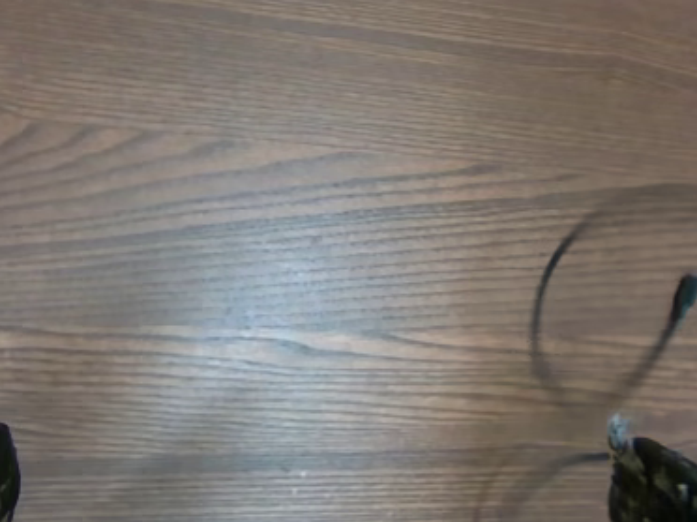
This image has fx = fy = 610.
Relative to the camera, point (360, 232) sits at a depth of 15.8 inches.
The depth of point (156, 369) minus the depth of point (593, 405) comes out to -3.1 inches.
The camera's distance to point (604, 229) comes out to 18.0 inches.
